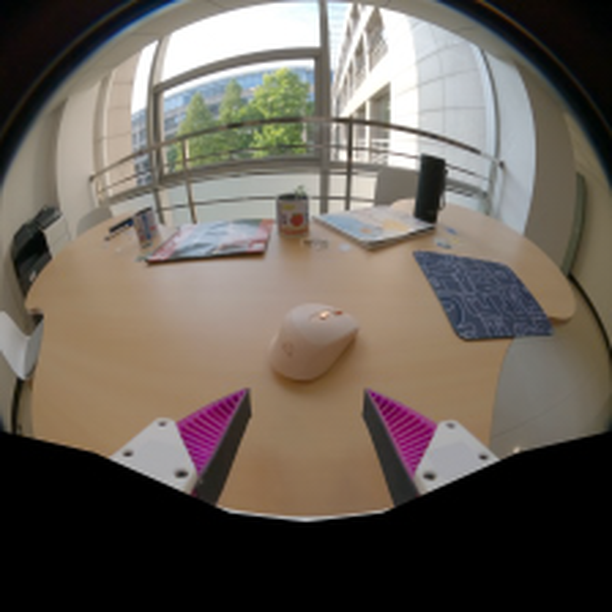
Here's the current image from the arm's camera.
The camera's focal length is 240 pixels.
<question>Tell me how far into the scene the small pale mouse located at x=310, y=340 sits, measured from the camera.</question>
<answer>9.4 in</answer>
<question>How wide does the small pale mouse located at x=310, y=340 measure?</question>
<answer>2.6 in</answer>
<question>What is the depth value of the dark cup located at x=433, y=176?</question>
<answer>21.4 in</answer>
